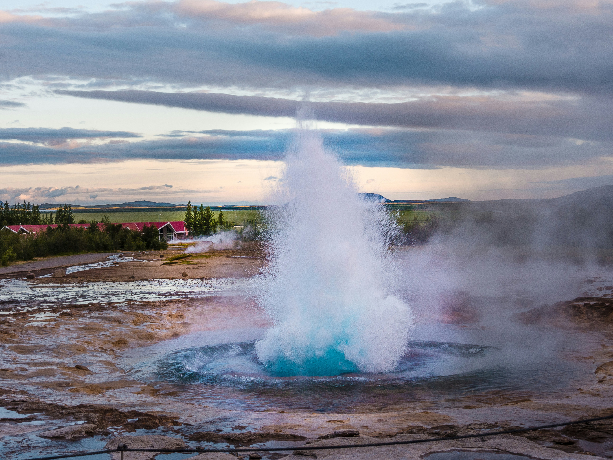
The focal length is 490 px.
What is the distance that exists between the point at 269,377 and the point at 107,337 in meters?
5.23

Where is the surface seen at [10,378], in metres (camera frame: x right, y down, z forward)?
(-5.17, 2.58, 8.57)

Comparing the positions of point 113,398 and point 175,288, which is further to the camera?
point 175,288

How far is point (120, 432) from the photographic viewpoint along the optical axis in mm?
5934

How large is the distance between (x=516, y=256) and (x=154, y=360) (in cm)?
2939

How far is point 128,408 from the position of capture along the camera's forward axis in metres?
7.07

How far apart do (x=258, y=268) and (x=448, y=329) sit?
2051cm

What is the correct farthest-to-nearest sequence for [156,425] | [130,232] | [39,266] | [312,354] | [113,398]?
[130,232] → [39,266] → [312,354] → [113,398] → [156,425]

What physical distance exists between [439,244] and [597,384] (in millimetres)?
34218

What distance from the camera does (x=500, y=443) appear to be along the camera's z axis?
538cm

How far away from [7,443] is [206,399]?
10.6ft

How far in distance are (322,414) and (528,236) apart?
34837 millimetres

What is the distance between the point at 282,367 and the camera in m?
10.1

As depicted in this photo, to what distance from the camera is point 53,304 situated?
17.9 m

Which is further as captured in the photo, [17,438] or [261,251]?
[261,251]

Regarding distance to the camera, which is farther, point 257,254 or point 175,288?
point 257,254

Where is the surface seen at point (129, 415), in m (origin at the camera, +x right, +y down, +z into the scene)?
(-2.40, 2.51, 6.66)

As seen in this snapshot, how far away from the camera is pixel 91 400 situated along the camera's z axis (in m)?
7.55

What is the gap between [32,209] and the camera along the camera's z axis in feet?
241

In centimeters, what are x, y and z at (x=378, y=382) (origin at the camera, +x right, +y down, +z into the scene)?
(133, 282, 910)

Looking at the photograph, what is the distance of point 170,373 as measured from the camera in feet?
31.8

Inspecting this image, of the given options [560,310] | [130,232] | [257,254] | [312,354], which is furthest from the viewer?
[130,232]

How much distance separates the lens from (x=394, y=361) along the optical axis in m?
10.2
